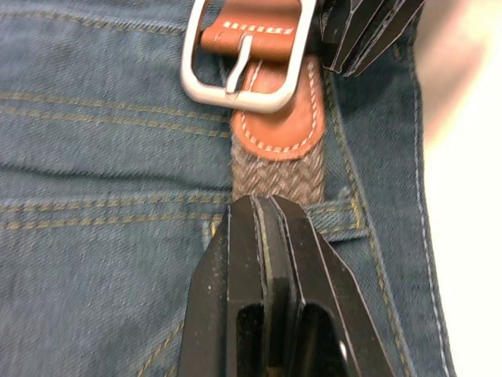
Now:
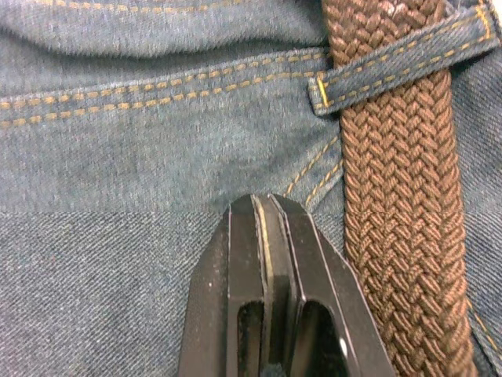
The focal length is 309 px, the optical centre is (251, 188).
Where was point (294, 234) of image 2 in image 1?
on the gripper
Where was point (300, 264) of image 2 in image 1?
on the gripper
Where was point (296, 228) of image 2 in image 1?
on the gripper
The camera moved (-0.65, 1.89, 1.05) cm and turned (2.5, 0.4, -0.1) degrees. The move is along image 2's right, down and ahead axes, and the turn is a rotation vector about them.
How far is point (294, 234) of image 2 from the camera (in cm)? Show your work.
Same point in image 1: it moves with the camera, so can't triangulate
Depth by eye: about 6.8 cm
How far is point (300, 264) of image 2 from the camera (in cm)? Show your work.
Same point in image 1: it moves with the camera, so can't triangulate
Depth by eye: about 6.2 cm
